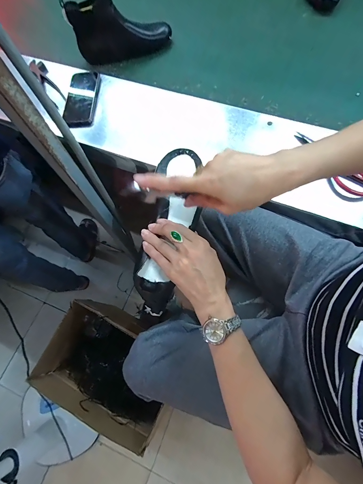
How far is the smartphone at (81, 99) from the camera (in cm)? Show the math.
Opposite edges: (86, 72), (76, 128)
Actual size parallel to the image plane ≈ 15.2 cm
Apparent size = √((86 − 76)² + (128 − 72)²) = 57 px
Focal length ≈ 240 px
Distance from the camera = focal length × actual size ÷ apparent size = 240 × 15.2 ÷ 57 = 64.0 cm
